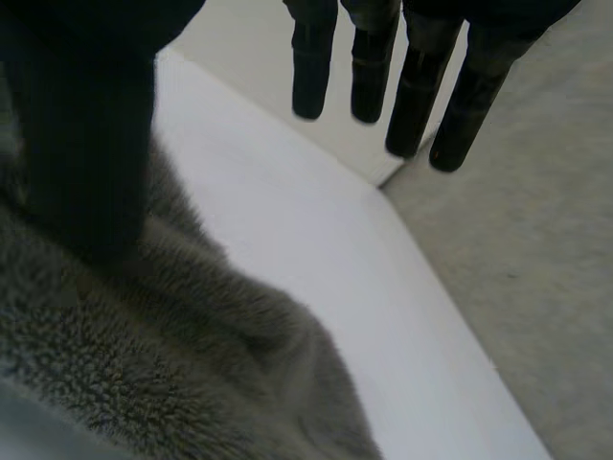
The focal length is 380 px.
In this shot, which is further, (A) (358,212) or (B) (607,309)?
(A) (358,212)

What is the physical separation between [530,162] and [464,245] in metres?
0.18

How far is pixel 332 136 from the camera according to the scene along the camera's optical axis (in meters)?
0.77

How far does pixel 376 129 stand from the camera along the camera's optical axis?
786 mm

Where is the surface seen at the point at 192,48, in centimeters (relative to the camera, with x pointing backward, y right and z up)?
(-60.1, -17.7, 28.6)

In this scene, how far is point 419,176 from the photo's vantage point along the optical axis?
0.82 m

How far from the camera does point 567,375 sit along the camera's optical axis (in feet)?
1.60

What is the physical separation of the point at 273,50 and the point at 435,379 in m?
0.56

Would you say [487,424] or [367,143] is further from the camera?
[367,143]

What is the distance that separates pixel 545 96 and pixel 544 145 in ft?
0.34

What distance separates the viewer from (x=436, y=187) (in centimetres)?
77.3

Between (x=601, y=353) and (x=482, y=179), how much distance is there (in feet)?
1.11

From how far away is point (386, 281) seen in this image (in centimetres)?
53.6

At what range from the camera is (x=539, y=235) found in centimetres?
58.3

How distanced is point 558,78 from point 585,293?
392mm

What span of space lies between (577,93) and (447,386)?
0.54 metres

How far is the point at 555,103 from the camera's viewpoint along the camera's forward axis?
649 mm

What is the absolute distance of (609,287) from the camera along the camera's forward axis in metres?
0.49

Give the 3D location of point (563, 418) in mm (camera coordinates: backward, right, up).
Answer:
(-475, 331, -243)

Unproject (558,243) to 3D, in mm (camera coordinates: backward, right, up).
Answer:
(-557, 381, -25)
